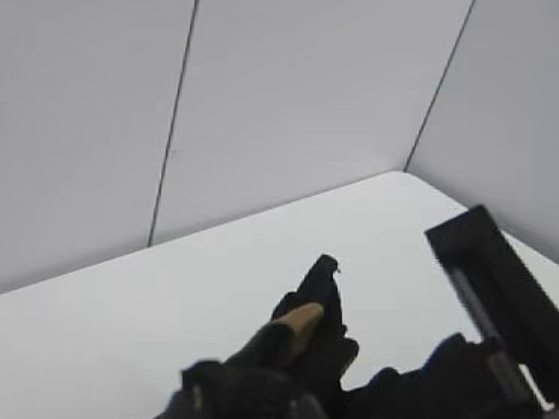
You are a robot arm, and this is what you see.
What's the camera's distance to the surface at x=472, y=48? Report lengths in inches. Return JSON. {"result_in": 31.4}
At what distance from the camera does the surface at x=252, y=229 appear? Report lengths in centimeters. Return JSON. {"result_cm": 67.3}
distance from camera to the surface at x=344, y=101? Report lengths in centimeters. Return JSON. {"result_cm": 71.8}
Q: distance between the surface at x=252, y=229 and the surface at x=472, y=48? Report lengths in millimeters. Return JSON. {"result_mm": 315}
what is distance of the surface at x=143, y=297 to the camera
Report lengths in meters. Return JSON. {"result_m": 0.566}
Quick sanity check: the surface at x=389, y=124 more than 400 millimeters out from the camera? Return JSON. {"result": true}
